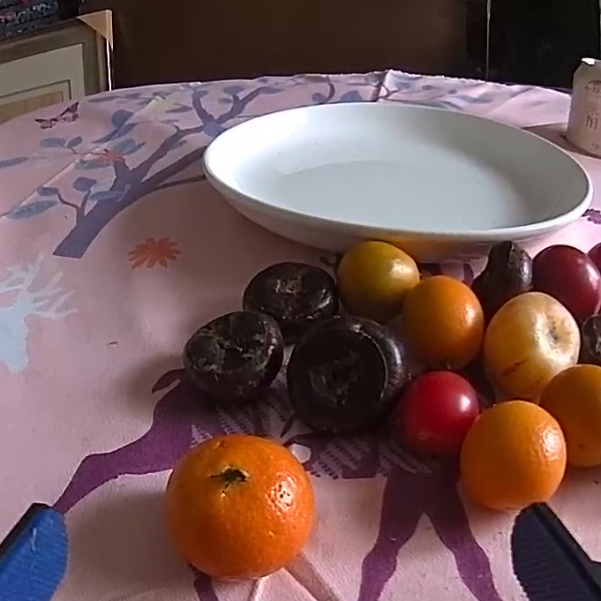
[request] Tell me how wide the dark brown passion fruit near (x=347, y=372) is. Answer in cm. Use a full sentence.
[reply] A grasp on the dark brown passion fruit near (x=347, y=372) requires a jaw opening of about 4.5 centimeters.
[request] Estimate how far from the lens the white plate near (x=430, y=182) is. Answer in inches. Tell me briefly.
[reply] The white plate near (x=430, y=182) sits 14.2 inches from the camera.
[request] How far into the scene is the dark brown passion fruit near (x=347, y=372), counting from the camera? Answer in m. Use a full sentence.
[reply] Relative to the camera, the dark brown passion fruit near (x=347, y=372) sits at a depth of 0.195 meters.
